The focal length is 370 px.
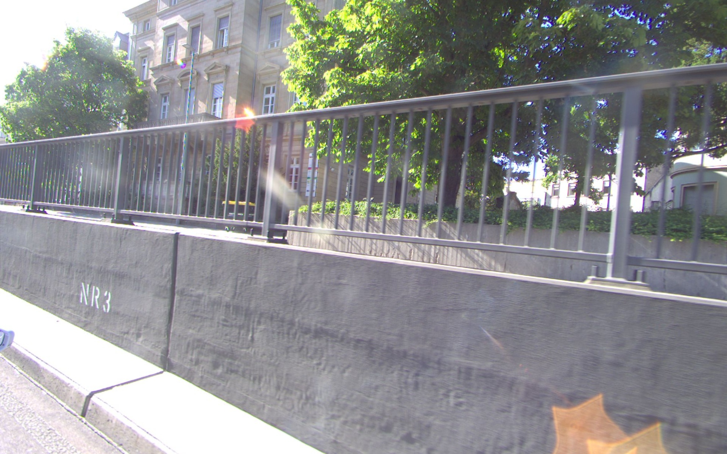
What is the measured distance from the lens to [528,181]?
2093 cm

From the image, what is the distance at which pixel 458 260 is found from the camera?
7.78m

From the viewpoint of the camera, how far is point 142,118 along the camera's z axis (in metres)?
26.6

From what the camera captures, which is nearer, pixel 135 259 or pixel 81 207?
pixel 135 259

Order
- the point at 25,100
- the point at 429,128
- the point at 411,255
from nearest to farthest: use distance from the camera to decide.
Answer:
1. the point at 429,128
2. the point at 411,255
3. the point at 25,100

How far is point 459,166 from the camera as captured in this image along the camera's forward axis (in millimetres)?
10926

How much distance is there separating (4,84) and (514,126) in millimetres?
34023

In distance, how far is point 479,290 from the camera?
598 centimetres

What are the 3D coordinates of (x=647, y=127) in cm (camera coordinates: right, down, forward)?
(129, -48, 171)

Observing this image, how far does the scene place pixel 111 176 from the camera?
4.49 m

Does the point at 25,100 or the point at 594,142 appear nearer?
the point at 594,142

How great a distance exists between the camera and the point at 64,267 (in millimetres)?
4092

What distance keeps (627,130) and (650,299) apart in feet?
2.68

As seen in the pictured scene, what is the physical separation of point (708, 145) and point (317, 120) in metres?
2.30

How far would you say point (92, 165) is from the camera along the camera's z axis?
4.57 meters

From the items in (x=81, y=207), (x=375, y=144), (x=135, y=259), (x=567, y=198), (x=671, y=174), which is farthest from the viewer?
(x=567, y=198)

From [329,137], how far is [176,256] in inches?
63.8

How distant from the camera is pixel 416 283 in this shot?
6282mm

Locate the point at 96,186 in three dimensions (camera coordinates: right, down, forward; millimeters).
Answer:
(-3261, -589, 4540)

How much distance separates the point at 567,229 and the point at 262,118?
6121 mm

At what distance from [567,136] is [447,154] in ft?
2.17

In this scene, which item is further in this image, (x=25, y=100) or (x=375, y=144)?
(x=25, y=100)

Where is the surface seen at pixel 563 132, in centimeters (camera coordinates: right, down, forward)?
(101, -51, 190)
